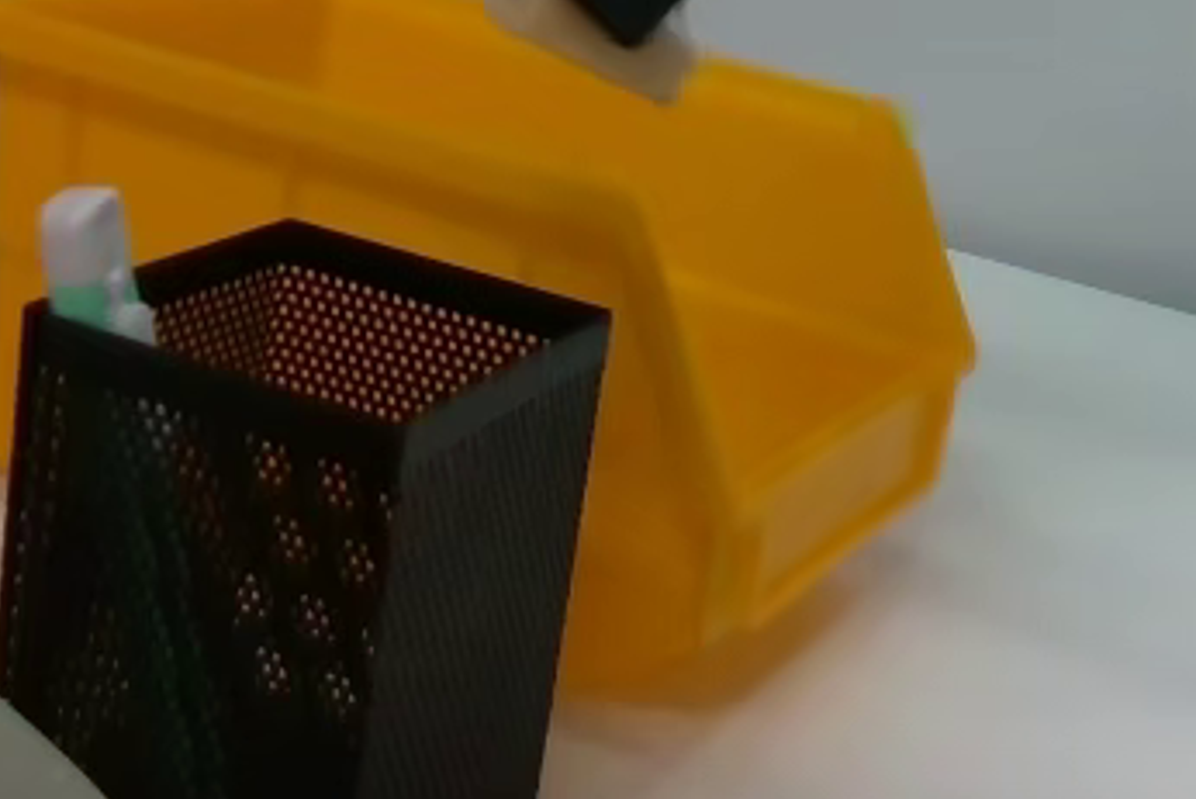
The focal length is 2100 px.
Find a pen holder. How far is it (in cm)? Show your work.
Position in the image: (292, 524)
Edge pixels: (4, 554), (565, 603)
Apparent size = √((565 − 4)² + (603 − 554)²) = 563 px
Actual size ≈ 9.6 cm
Depth = focal length × actual size ÷ apparent size = 2100 × 9.6 ÷ 563 = 35.8 cm
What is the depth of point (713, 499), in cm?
42.9
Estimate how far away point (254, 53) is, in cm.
57.5
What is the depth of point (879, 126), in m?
0.55
